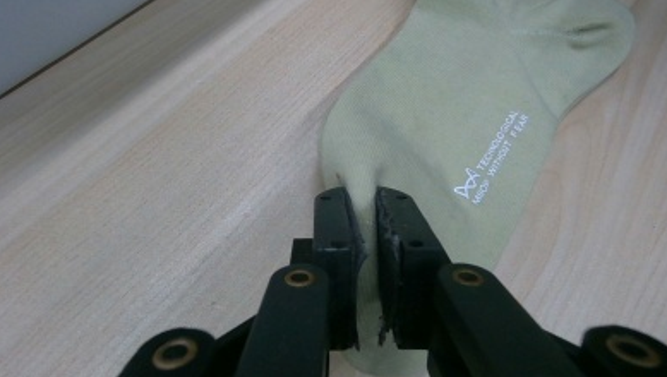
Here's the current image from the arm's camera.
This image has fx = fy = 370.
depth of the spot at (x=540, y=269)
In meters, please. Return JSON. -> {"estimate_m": 0.135}
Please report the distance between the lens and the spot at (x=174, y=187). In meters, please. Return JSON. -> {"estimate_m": 0.131}
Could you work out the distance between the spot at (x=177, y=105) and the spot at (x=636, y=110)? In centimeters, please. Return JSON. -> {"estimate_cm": 19.7}
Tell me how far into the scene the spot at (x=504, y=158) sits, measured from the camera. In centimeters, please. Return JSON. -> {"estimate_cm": 14.0}
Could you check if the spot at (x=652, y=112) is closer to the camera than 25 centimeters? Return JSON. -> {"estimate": true}
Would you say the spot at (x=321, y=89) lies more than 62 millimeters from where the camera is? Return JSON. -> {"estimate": true}
